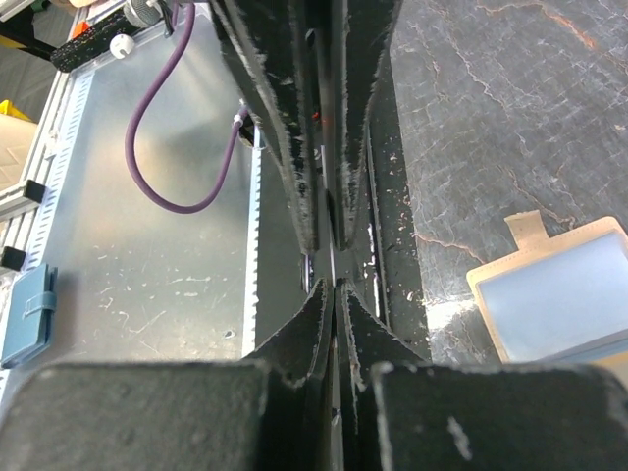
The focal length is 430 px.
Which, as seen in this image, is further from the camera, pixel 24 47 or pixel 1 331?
pixel 24 47

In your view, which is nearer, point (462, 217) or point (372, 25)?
point (372, 25)

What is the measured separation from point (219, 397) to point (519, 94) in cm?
38.0

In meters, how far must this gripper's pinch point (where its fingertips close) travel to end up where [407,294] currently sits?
0.19

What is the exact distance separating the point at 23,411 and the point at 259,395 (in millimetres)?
17

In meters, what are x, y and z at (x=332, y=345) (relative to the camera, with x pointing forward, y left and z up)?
(0.089, -0.004, -0.023)

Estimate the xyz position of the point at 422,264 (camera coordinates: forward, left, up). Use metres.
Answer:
(0.325, -0.085, -0.023)

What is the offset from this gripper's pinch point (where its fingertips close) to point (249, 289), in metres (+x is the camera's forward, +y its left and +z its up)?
(0.243, 0.066, -0.032)

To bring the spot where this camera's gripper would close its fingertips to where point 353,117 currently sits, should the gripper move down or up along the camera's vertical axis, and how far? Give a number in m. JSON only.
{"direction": "up", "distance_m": 0.047}

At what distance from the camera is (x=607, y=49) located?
0.32 meters

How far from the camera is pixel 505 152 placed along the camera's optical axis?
32.8cm

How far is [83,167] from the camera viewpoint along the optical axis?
2.062ft

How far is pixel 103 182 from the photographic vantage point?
58.6 centimetres

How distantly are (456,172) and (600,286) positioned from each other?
138mm

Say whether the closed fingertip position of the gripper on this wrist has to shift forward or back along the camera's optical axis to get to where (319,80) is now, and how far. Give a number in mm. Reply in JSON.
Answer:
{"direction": "back", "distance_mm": 47}

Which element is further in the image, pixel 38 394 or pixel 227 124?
pixel 227 124

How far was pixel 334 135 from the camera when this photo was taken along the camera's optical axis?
0.11m

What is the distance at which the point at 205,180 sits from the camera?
48.7 centimetres

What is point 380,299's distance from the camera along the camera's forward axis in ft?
1.09

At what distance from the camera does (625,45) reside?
12.33 inches

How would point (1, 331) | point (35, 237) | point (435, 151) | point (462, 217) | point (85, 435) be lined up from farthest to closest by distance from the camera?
point (35, 237)
point (1, 331)
point (435, 151)
point (462, 217)
point (85, 435)

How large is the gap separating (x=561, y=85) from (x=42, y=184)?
703 mm

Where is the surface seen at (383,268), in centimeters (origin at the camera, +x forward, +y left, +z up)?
(34.4, -5.7, -2.7)

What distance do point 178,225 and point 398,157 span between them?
254 mm

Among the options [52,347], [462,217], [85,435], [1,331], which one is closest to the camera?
[85,435]

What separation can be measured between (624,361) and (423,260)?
143 millimetres

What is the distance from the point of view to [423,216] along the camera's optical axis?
34.1 centimetres
